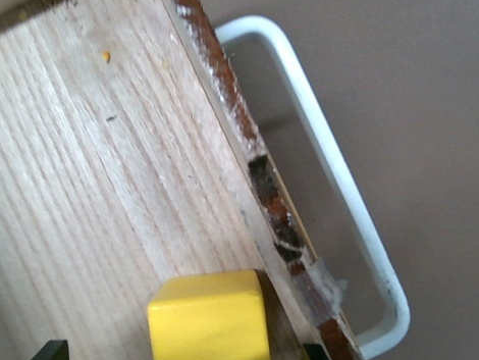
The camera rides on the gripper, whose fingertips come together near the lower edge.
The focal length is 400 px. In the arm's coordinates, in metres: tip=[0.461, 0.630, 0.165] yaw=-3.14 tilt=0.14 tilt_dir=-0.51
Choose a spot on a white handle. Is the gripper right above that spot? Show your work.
White handle: at (376, 341)
Where the gripper would land: (189, 351)
Offset right in the picture ~ 0.083 m
Offset up in the picture ~ -0.003 m
Picture right, in the arm's axes = (cos(yaw), sin(yaw)) = (cos(-3.14), sin(-3.14)) = (-1.000, -0.002)
Picture up, in the arm's axes = (-sin(yaw), cos(yaw)) = (0.002, -1.000)
Move = offset right * picture right + offset up * picture up = 0.083 * (-1.000, -0.002) + (-0.003) * (0.002, -1.000) = (-0.083, 0.003) m
Goal = tip + move = (0.461, 0.630) + (-0.083, 0.003) = (0.378, 0.633) m
Distance to move = sqrt((-0.083)**2 + 0.003**2) = 0.083 m
Lined up (within 0.02 m)? 0.083 >= 0.02, so no
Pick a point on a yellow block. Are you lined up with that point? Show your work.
Yellow block: at (206, 319)
Where the gripper would land: (189, 351)
Offset right in the picture ~ 0.008 m
Offset up in the picture ~ 0.014 m
Picture right, in the arm's axes = (cos(yaw), sin(yaw)) = (cos(-3.14), sin(-3.14)) = (-1.000, -0.002)
Picture up, in the arm's axes = (-sin(yaw), cos(yaw)) = (0.002, -1.000)
Move = offset right * picture right + offset up * picture up = 0.008 * (-1.000, -0.002) + 0.014 * (0.002, -1.000) = (-0.008, -0.014) m
Goal = tip + move = (0.461, 0.630) + (-0.008, -0.014) = (0.453, 0.616) m
Distance to move = sqrt((-0.008)**2 + (-0.014)**2) = 0.016 m
Lined up (within 0.02 m)? 0.016 < 0.02, so yes
